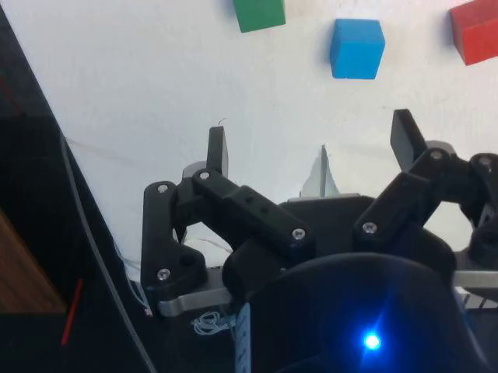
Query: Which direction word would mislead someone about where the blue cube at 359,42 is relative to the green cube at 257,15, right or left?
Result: left
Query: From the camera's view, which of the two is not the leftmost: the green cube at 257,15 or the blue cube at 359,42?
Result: the blue cube
